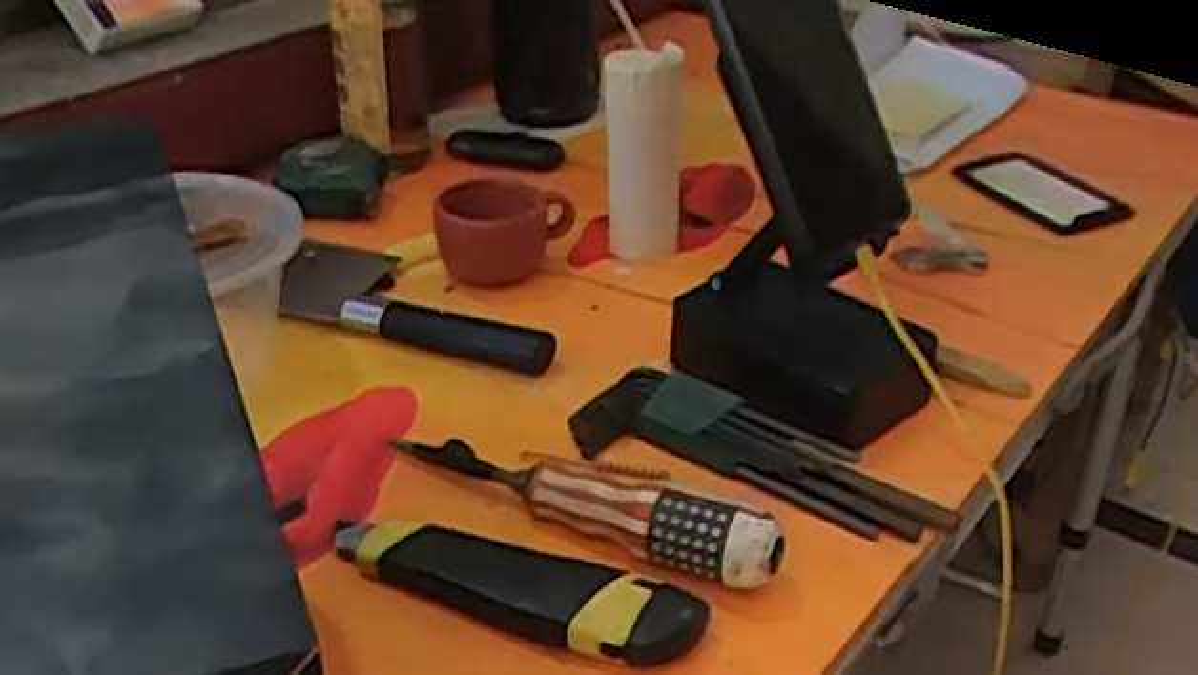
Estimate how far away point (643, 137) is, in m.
0.718
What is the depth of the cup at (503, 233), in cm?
71.6
